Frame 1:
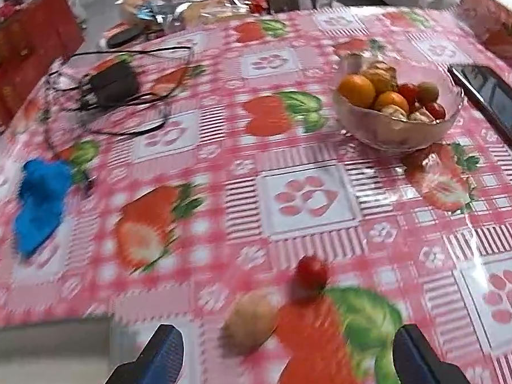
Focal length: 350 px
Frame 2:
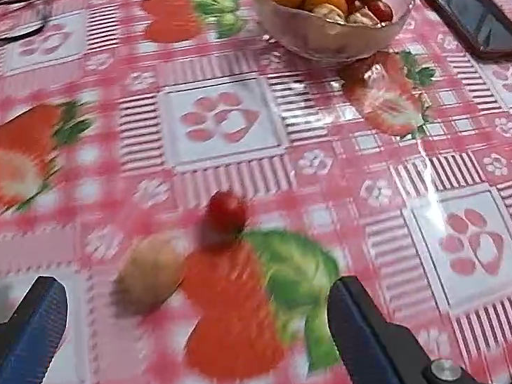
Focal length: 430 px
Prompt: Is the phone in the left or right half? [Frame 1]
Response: Right.

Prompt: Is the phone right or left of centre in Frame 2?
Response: Right.

